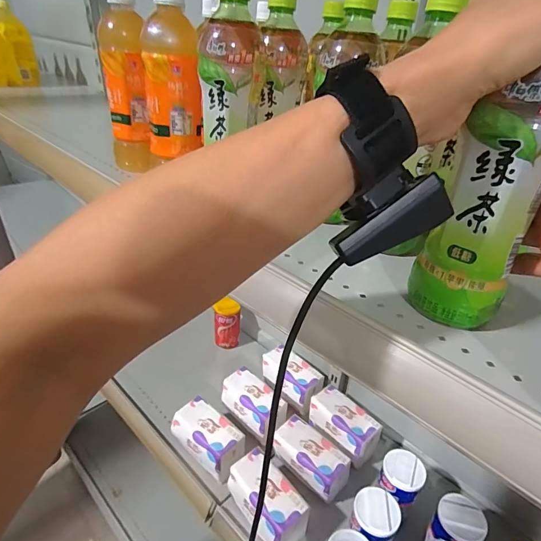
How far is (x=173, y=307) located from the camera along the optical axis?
0.555ft

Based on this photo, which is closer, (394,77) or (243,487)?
(394,77)

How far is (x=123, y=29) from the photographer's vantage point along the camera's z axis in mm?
460

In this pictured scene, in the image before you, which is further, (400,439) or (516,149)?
(400,439)

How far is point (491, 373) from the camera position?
239 mm

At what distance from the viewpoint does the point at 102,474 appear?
4.271 ft

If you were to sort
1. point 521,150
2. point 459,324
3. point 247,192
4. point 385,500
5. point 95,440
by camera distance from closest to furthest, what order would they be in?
point 247,192
point 521,150
point 459,324
point 385,500
point 95,440

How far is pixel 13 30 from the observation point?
106.5 cm

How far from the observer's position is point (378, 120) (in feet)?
0.574

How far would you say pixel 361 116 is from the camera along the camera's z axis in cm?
17.4

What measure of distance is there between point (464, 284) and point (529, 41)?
0.146 meters

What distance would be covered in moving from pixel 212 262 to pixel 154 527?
1.322m

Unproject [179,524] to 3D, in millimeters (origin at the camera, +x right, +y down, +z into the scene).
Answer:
(-278, 777, 1172)

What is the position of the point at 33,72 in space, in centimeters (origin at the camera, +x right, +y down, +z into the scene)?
(-67.7, -56.5, 110.4)

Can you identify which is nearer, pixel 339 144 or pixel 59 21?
pixel 339 144

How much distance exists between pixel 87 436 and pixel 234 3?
1.484 m

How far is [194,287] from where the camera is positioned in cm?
16.7

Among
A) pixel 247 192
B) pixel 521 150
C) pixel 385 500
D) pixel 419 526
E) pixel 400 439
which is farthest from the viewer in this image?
pixel 400 439

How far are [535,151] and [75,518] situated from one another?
1.641 m

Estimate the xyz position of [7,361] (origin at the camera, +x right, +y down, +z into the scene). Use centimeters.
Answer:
(-9.7, 3.4, 14.4)

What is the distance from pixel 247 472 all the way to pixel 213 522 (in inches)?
4.75

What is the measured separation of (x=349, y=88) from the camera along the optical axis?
173 mm

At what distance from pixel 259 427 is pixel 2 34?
4.028 ft
